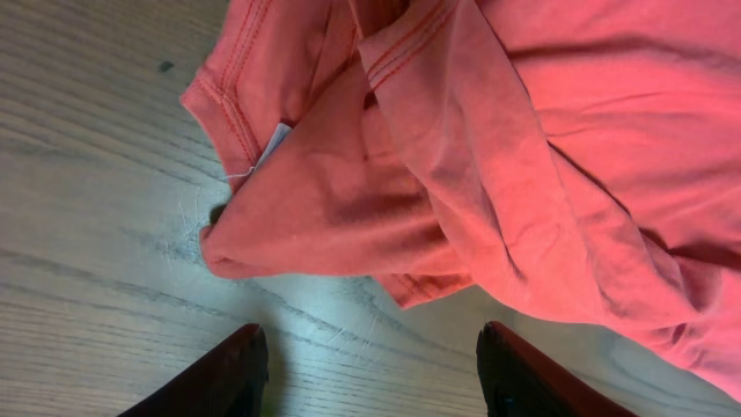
The collar at pixel 232,116 — how far ahead of the fingertips along the approach axis? [millimetres] Just the number. 123
Should you shift left or right to be lined up with the collar at pixel 232,116? left
